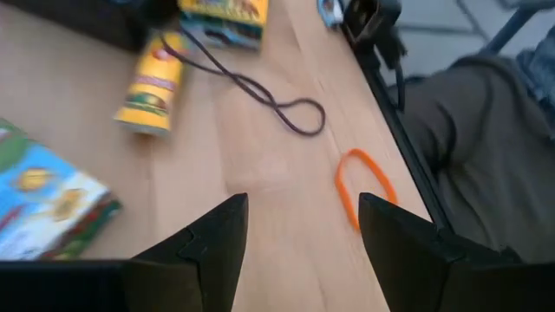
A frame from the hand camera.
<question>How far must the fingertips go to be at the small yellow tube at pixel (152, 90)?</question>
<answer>Close to 13.7 centimeters.</answer>
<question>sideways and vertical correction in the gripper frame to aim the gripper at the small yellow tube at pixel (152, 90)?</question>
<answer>Move the gripper 9.5 centimeters to the left and 3.5 centimeters up.</answer>
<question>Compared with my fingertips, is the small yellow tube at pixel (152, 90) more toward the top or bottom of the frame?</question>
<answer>The small yellow tube at pixel (152, 90) is closer to the top edge than the fingertips.</answer>
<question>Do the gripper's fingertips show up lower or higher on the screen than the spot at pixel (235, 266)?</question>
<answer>The gripper's fingertips are higher in the picture.</answer>
